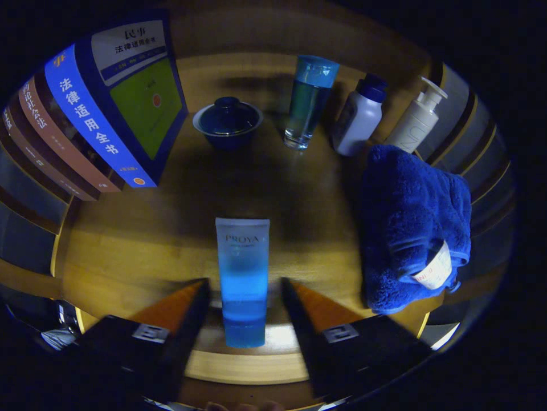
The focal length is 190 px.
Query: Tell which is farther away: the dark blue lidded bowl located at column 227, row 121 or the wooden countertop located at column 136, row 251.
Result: The dark blue lidded bowl lies farther out.
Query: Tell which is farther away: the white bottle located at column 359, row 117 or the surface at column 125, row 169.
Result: The white bottle located at column 359, row 117 lies farther out.
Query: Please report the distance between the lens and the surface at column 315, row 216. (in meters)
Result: 0.177 meters from the camera.
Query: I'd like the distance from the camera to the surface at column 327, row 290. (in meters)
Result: Around 0.145 meters.
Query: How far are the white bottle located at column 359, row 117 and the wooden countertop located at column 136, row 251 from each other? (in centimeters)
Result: ~27.4 centimeters
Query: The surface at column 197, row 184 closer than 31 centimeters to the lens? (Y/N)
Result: Y
